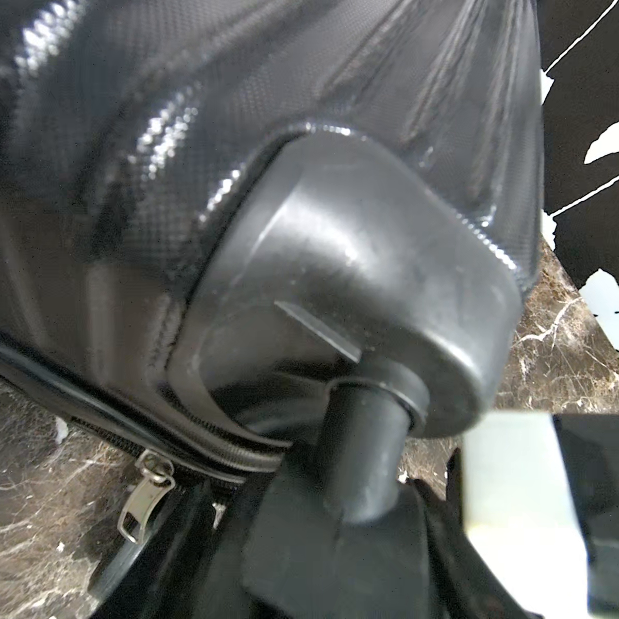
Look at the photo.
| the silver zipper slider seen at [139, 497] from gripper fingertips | 6.0 inches |
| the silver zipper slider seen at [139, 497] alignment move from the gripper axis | left: 3.7 inches, down: 3.9 inches |
